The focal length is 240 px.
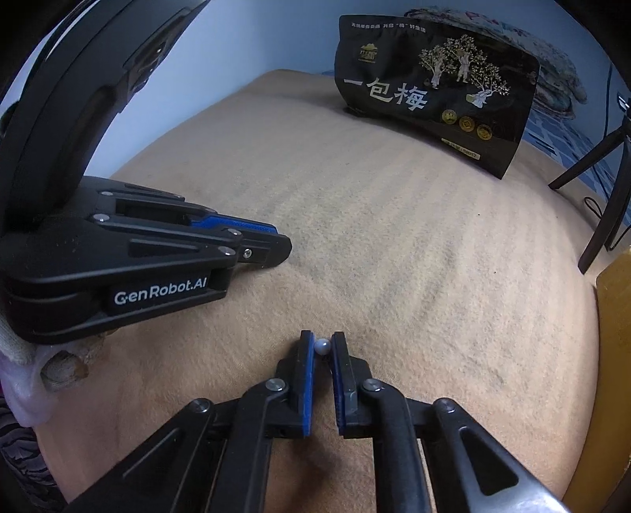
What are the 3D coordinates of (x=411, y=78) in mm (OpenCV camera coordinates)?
(101, -211, 183)

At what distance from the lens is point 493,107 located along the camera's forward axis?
0.144 meters

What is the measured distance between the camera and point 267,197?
0.187m

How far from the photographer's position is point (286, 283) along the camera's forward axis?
0.145 metres

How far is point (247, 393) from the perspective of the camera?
69 millimetres

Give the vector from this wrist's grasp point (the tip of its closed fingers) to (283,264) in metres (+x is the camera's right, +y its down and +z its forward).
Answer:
(-0.023, -0.042, 0.023)

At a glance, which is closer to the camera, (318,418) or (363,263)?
(318,418)

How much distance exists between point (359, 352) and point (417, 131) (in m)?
0.256

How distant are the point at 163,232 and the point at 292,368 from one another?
0.069 meters

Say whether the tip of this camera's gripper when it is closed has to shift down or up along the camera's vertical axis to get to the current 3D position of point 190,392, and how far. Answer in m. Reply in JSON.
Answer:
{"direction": "down", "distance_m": 0.031}

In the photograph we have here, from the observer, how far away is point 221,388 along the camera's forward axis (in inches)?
4.51

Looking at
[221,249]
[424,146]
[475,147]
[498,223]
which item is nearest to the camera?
[221,249]

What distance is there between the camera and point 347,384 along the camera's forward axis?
0.076 metres

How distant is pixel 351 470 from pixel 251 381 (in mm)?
69

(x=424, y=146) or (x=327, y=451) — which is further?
(x=424, y=146)

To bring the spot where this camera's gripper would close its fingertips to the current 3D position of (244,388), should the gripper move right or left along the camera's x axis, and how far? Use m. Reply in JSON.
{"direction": "left", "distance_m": 0.040}

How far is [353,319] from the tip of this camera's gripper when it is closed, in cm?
2.2

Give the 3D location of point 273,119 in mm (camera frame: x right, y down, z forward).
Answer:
(-60, -206, 272)

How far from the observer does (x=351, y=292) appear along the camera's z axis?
0.454ft

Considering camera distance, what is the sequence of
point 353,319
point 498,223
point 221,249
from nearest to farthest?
point 221,249
point 353,319
point 498,223

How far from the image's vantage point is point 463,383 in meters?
0.103

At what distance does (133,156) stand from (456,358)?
19.62 inches

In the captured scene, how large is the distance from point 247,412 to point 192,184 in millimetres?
225

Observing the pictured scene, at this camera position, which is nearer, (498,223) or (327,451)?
(327,451)

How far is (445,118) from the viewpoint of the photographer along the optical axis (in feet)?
0.615

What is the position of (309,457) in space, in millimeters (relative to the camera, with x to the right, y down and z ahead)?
(-4, 89, 94)

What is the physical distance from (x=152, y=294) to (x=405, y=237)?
148mm
